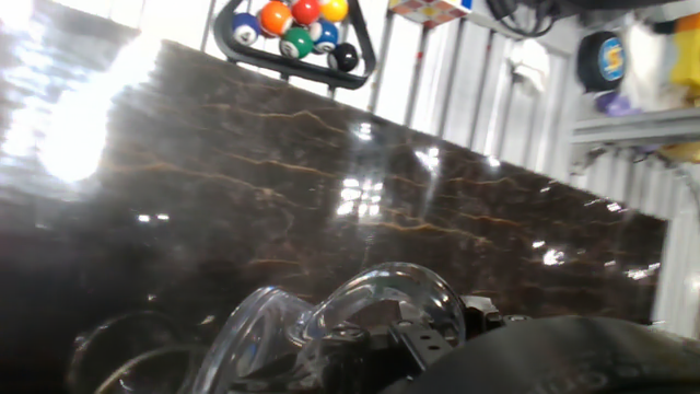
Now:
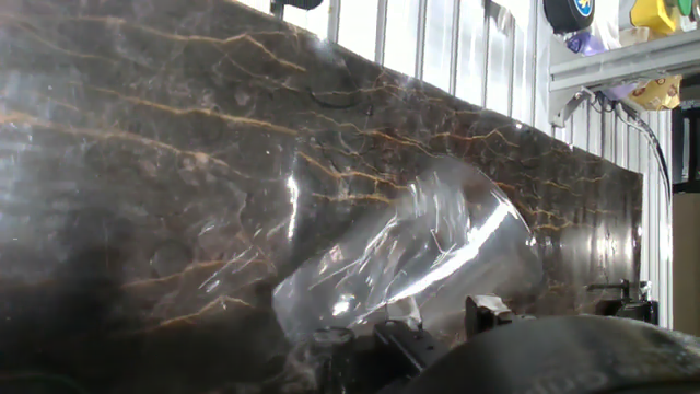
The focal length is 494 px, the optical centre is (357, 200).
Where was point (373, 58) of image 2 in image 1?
[401, 120]
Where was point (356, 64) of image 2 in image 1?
[386, 127]
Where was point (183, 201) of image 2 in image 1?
[252, 219]
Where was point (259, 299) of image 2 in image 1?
[294, 288]
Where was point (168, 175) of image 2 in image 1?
[246, 202]
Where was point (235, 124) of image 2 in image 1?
[292, 170]
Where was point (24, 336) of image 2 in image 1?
[148, 289]
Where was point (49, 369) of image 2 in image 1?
[159, 312]
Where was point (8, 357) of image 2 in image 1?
[137, 300]
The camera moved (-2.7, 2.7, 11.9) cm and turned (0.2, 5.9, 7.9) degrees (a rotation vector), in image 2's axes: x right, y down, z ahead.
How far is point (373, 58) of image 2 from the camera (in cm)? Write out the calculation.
In image 1: (401, 120)
Lens distortion: small
Without the rotation = (401, 120) rotated by (-0.2, -5.9, -7.9) degrees = (339, 120)
Shift in y = 120 - 58 = 62 px
Pixels from centre = 120 - 200 = -80 px
Depth = (focal length · move down - pixels from centre · move ahead) / shift = (494 · 2.7 - (-80) · 11.9) / 62 = (1333.8 - (-952)) / 62 = 2285.8 / 62 = 36.9 cm
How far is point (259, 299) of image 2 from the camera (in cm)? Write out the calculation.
In image 1: (294, 288)
Lens distortion: small
Without the rotation = (294, 288) rotated by (-0.2, -5.9, -7.9) degrees = (255, 303)
Shift in x = 255 - 259 = -4 px, too small to triangulate
Depth ≈ 29.1 cm
